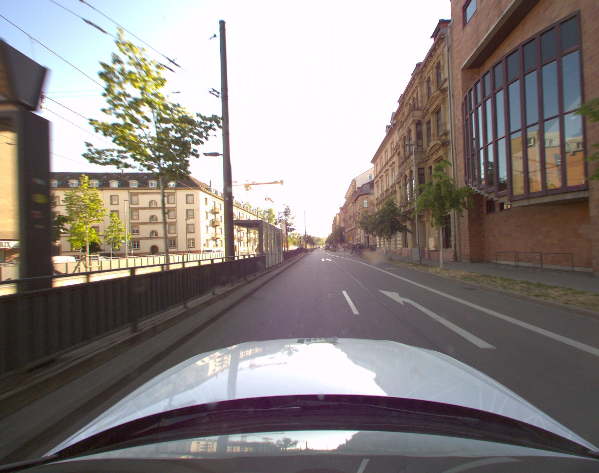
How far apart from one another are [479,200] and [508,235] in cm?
320

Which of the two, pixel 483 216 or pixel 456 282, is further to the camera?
pixel 483 216

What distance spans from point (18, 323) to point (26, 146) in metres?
1.78

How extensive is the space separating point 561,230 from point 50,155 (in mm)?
16412

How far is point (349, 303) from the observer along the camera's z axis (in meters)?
6.59

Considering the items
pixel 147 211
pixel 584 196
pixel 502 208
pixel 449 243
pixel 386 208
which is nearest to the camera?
pixel 584 196

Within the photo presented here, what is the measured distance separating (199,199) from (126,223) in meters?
15.4

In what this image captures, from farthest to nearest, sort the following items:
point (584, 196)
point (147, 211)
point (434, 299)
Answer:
point (147, 211) → point (584, 196) → point (434, 299)

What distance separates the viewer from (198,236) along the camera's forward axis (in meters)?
54.8

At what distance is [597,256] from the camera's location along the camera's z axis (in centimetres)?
820

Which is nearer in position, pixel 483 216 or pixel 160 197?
pixel 160 197

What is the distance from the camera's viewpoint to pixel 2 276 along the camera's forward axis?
1241 cm

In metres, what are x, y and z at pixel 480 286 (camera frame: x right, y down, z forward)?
(6.57, 1.79, 8.56)

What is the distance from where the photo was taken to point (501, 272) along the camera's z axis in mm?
10867

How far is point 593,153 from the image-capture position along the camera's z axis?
4782 millimetres

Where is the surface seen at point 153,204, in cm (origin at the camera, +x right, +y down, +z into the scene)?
(-3074, -668, 5514)

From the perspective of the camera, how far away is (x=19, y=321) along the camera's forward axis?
2.47 metres

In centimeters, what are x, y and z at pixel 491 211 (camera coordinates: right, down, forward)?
(1226, -154, 1518)

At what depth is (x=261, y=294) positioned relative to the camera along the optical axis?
8072mm

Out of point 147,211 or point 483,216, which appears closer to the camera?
point 483,216

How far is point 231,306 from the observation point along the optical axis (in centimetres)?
622

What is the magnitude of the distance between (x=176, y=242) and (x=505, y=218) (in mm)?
55954

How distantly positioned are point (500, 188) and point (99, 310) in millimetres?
14965
